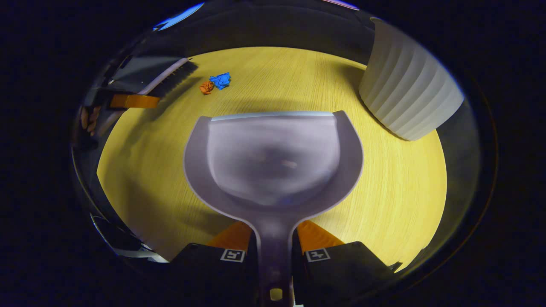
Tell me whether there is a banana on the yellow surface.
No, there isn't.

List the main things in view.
Lilac dustpan, white ridged cup-like object, blue and orange crumpled pieces, round yellow surface, gripper fingers

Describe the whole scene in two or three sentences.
A gripper with orange and black fingers holds a pale lilac dustpan above a round, light yellow wood-look surface. Two small crumpled pieces, one blue and one orange, lie on the surface, and a white ridged object shaped like a cup or pot is at the upper right. The area around the surface is dark.

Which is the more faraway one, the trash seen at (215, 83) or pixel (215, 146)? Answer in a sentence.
The trash seen at (215, 83) sits farther back.

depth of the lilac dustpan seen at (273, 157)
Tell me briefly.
Roughly 0.157 m from the viewpoint.

